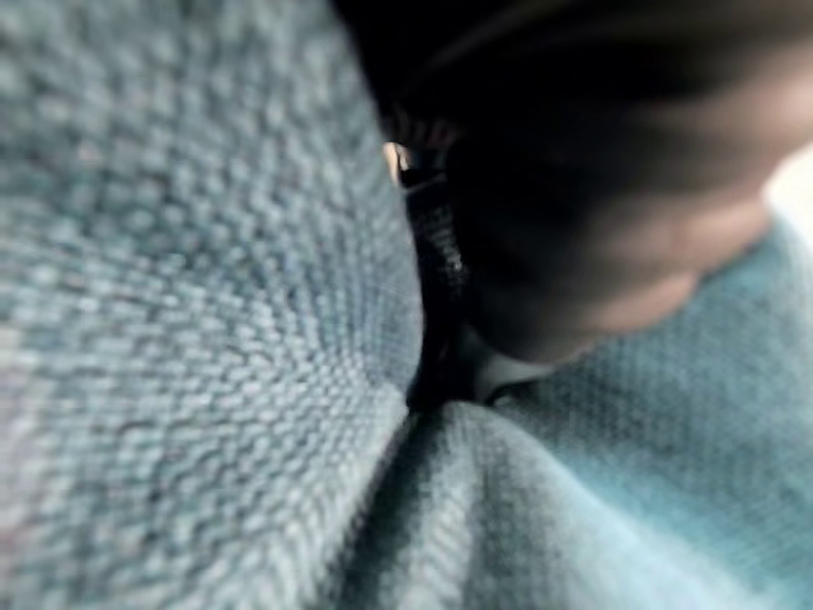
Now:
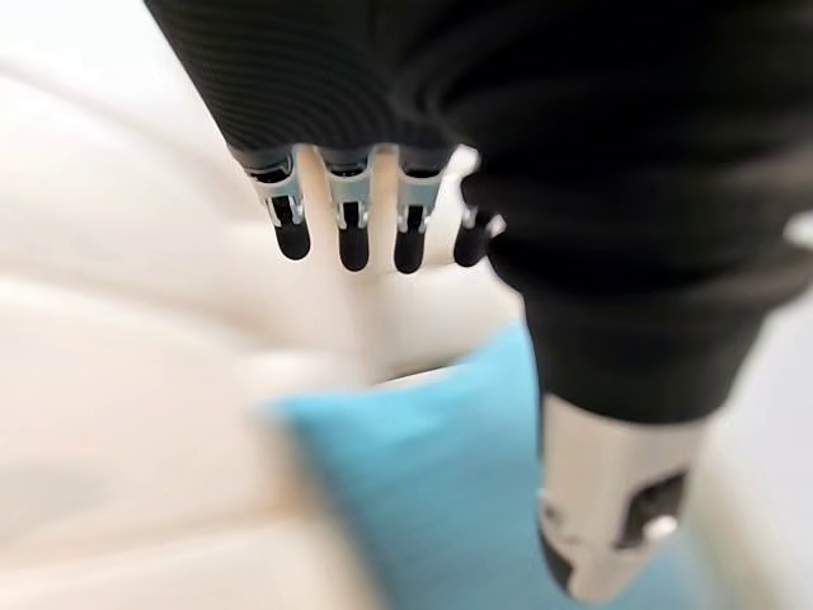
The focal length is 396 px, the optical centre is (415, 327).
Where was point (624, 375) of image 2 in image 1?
on the gripper
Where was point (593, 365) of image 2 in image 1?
on the gripper
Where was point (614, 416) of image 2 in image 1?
on the gripper
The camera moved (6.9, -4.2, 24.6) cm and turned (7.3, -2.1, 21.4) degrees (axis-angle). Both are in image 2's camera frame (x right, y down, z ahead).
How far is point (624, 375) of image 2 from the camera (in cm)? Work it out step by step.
Same point in image 1: it moves with the camera, so can't triangulate
Depth by eye: about 6.2 cm
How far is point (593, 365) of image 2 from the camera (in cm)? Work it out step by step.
Same point in image 1: it moves with the camera, so can't triangulate
Depth by eye: about 6.4 cm
